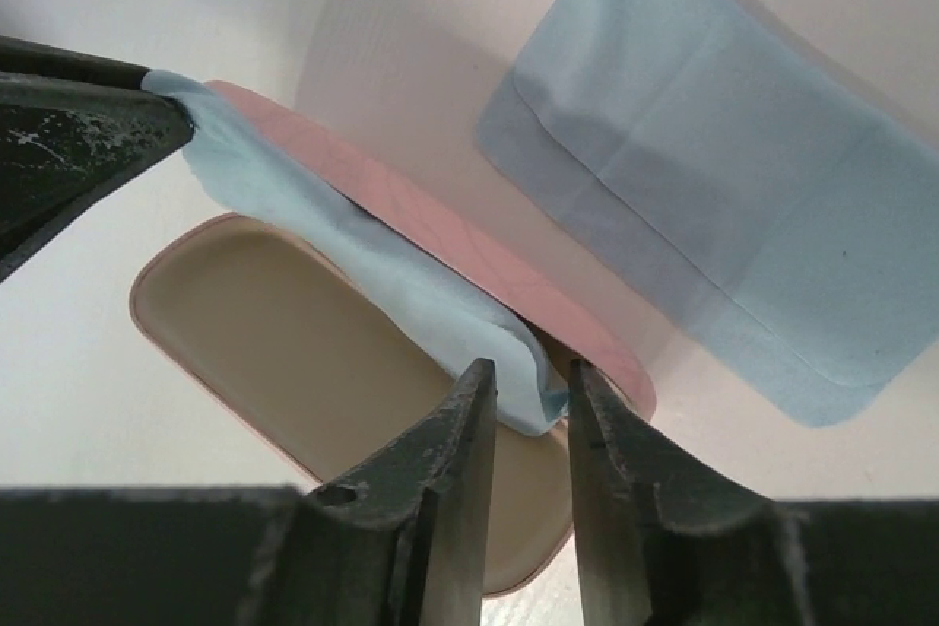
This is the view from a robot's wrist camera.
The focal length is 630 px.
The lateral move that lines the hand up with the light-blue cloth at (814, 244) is 0.075 meters to the right.
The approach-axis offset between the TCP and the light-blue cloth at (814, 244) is 0.034 meters.
